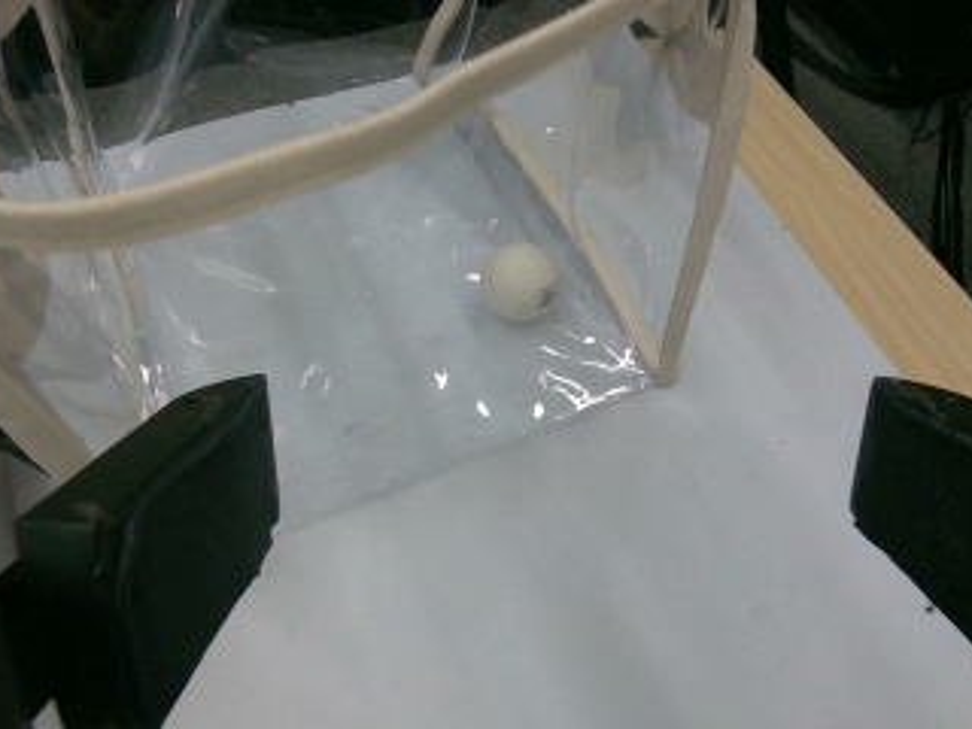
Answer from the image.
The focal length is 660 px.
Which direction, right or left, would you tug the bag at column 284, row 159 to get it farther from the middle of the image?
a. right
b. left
b. left
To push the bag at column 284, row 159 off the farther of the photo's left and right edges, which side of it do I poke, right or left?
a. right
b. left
b. left
